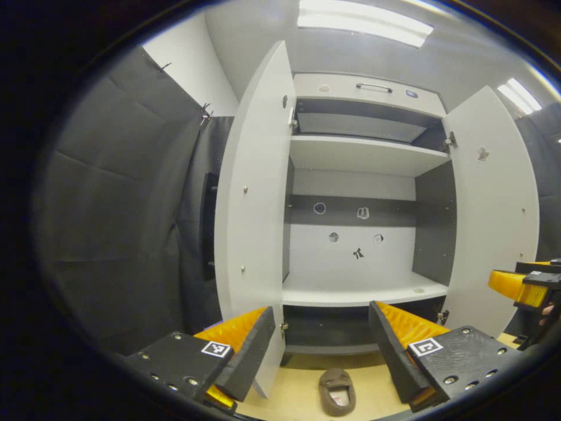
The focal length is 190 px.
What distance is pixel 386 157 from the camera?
1.651 feet

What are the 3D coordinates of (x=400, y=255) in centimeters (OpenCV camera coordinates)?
(46.7, 20.6, 60.9)

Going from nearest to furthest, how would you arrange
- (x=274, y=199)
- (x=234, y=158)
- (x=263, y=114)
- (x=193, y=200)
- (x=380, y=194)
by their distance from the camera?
(x=234, y=158) < (x=263, y=114) < (x=274, y=199) < (x=380, y=194) < (x=193, y=200)

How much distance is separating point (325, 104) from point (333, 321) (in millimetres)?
859

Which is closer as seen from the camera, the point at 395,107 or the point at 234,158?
the point at 234,158

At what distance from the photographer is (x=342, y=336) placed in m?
0.434

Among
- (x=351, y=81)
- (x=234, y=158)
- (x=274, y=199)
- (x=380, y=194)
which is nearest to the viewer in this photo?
(x=234, y=158)

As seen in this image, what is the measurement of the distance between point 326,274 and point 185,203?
3.275 feet

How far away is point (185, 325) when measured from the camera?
851mm

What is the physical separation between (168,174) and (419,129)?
1.339 metres

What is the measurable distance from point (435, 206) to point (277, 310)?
0.604 m

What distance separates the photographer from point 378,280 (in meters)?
0.525

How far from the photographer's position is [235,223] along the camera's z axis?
19.3 centimetres

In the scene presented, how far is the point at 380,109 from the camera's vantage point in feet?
1.560

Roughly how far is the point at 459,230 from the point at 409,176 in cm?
37.0

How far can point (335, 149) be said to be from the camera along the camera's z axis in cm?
51.2

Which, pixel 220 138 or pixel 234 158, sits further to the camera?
pixel 220 138

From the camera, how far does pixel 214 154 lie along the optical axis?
4.261 feet

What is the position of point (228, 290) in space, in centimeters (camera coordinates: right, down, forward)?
(-5.6, 8.9, 16.8)

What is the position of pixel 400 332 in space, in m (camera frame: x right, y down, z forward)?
(0.073, 0.093, 0.078)

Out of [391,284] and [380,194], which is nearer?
[391,284]

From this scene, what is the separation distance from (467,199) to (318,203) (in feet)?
1.671

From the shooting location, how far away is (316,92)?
0.494 m
